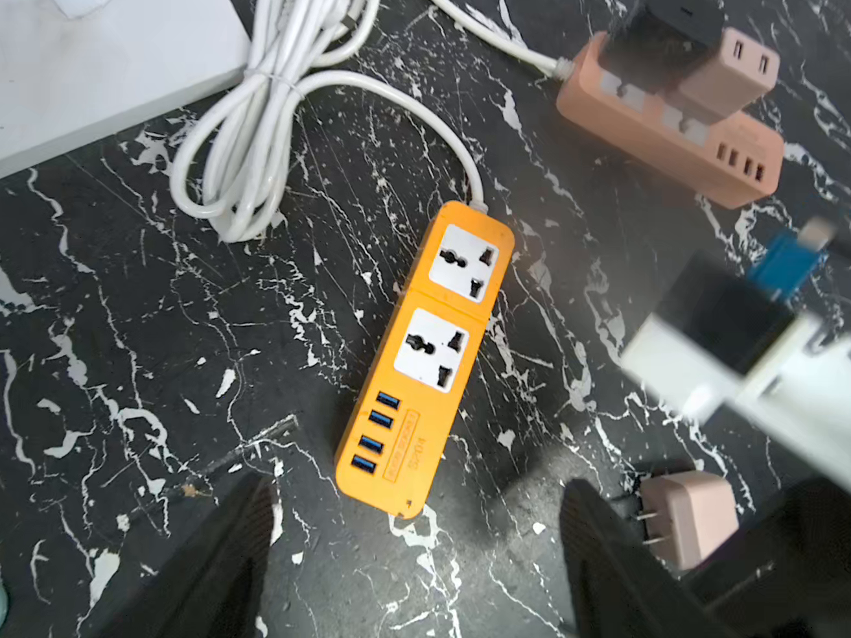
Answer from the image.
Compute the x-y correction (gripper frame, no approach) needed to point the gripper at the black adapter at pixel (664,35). Right by 13.9 centimeters and up by 8.2 centimeters
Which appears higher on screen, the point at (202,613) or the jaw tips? The jaw tips
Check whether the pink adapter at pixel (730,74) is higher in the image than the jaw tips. Yes
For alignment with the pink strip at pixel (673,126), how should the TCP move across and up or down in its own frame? Right by 16.8 centimeters and up by 3.1 centimeters
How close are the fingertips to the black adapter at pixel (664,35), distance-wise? 26.7 centimeters
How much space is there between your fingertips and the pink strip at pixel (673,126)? 28.9 centimeters
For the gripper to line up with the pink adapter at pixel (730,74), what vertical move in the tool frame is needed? Up by 6.3 centimeters
